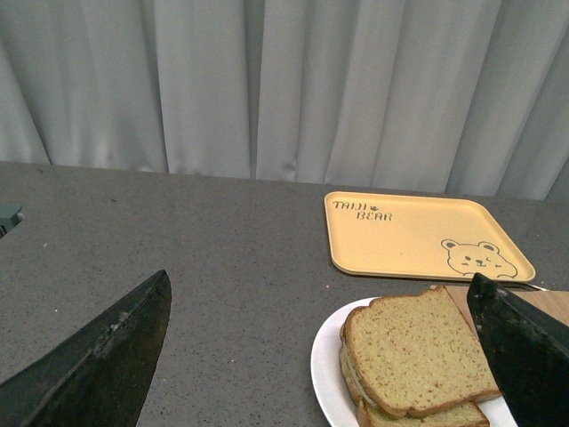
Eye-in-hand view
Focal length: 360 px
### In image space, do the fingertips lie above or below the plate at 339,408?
Above.

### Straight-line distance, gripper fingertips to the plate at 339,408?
Approximately 27.4 centimeters.

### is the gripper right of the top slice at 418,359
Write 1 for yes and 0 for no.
0

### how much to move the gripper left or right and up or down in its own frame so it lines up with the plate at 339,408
4.1 centimeters right / 24.6 centimeters down.

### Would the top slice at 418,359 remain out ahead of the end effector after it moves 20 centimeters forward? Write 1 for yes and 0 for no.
0

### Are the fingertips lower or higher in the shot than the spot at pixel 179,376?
Higher.

